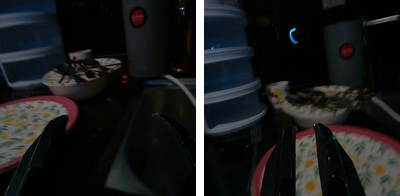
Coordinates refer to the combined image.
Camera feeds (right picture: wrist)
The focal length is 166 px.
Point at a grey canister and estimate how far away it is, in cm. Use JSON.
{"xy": [345, 55], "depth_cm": 48.7}
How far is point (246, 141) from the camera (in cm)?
37.2
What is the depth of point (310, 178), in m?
0.215
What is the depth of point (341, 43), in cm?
48.1
